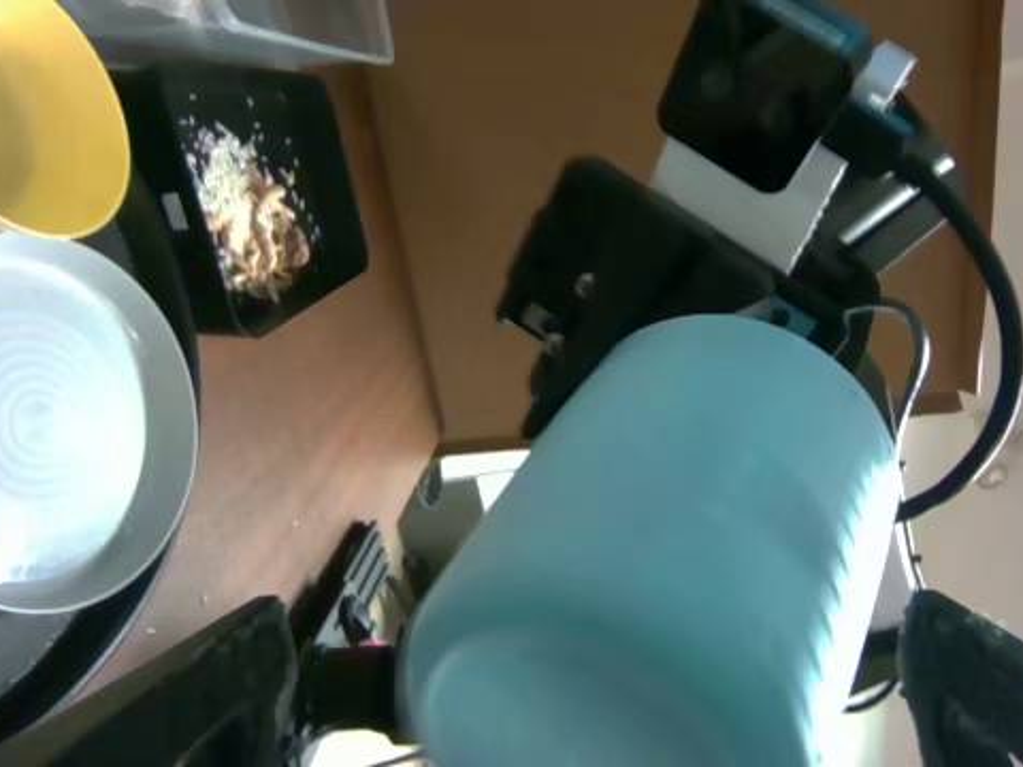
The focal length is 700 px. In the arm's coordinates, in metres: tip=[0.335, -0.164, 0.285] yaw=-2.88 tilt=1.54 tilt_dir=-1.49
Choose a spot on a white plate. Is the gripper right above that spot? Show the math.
White plate: pixel (56, 405)
Going straight down, the gripper lands at: (593, 629)
Error right in the image ≈ 0.093 m, after correcting for the viewing angle (in raw pixels, the point is left of the landing spot)
Error up in the image ≈ 0.223 m
Image right, in the arm's axes = (cos(yaw), sin(yaw)) = (cos(-2.88), sin(-2.88)) = (-0.966, -0.259)
Image up, in the arm's axes = (-sin(yaw), cos(yaw)) = (0.259, -0.966)
Move = error right · image right + error up · image up = 0.093 · (-0.966, -0.259) + 0.223 · (0.259, -0.966) = (-0.032, -0.240) m
Target = tip + move = (0.335, -0.164) + (-0.032, -0.240) = (0.303, -0.404) m
Distance to move = √((-0.032)² + (-0.240)²) = 0.242 m
Lined up (within 0.02 m)? 0.242 ≥ 0.02, so no
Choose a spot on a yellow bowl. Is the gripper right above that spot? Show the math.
Yellow bowl: pixel (24, 141)
Going straight down, the gripper lands at: (593, 629)
Error right in the image ≈ -0.020 m
Error up in the image ≈ 0.296 m
Image right, in the arm's axes = (cos(yaw), sin(yaw)) = (cos(-2.88), sin(-2.88)) = (-0.966, -0.259)
Image up, in the arm's axes = (-sin(yaw), cos(yaw)) = (0.259, -0.966)
Move = error right · image right + error up · image up = -0.020 · (-0.966, -0.259) + 0.296 · (0.259, -0.966) = (0.096, -0.281) m
Target = tip + move = (0.335, -0.164) + (0.096, -0.281) = (0.431, -0.445) m
Distance to move = √(0.096² + (-0.281)²) = 0.297 m
Lined up (within 0.02 m)? 0.297 ≥ 0.02, so no
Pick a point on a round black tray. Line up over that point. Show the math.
Round black tray: pixel (9, 667)
Going straight down, the gripper lands at: (593, 629)
Error right in the image ≈ 0.168 m, after correcting for the viewing angle (in raw pixels, the point is left of the landing spot)
Error up in the image ≈ 0.120 m, after correcting for the viewing angle (in raw pixels, the point is below the landing spot)
Image right, in the arm's axes = (cos(yaw), sin(yaw)) = (cos(-2.88), sin(-2.88)) = (-0.966, -0.259)
Image up, in the arm's axes = (-sin(yaw), cos(yaw)) = (0.259, -0.966)
Move = error right · image right + error up · image up = 0.168 · (-0.966, -0.259) + 0.120 · (0.259, -0.966) = (-0.131, -0.159) m
Target = tip + move = (0.335, -0.164) + (-0.131, -0.159) = (0.204, -0.323) m
Distance to move = √((-0.131)² + (-0.159)²) = 0.206 m
Lined up before the move (within 0.02 m)? 0.206 ≥ 0.02, so no
